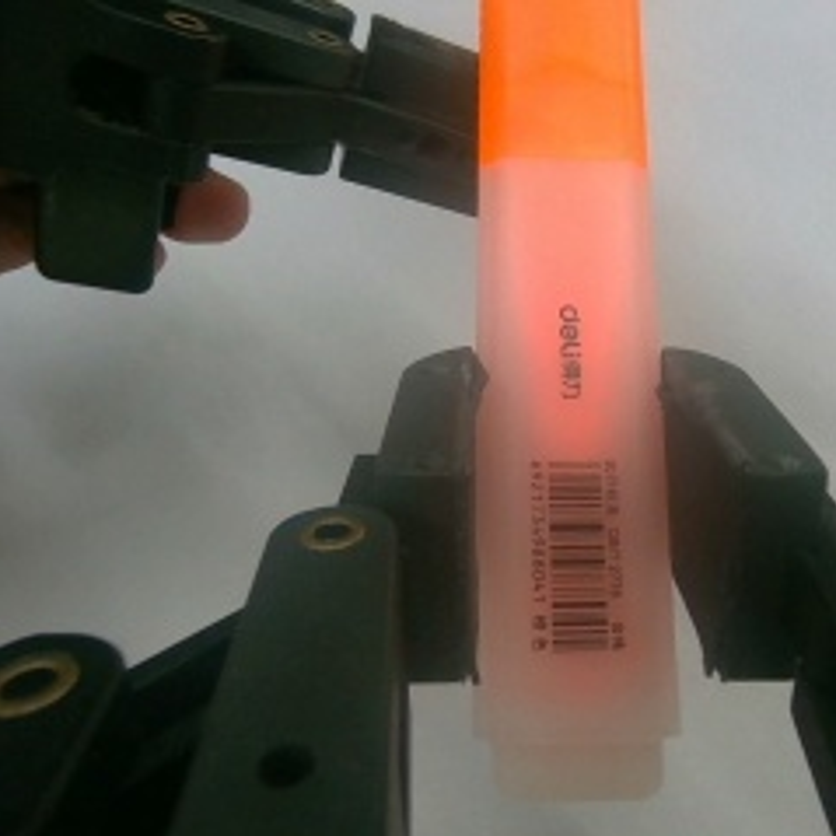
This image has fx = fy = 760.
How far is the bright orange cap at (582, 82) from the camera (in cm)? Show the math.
Physical size ≈ 2.2 cm
Edge pixels: (480, 82), (641, 82)
Apparent size = 641 - 480 = 161 px
Distance from the camera = focal length * physical size / apparent size = 760 * 2.2 / 161 = 10.4 cm
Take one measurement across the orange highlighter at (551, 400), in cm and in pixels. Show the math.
Physical size ≈ 2.2 cm
Edge pixels: (484, 400), (655, 400)
Apparent size = 655 - 484 = 171 px
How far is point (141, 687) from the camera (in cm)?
6.3
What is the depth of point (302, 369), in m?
0.20
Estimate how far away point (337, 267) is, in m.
0.23
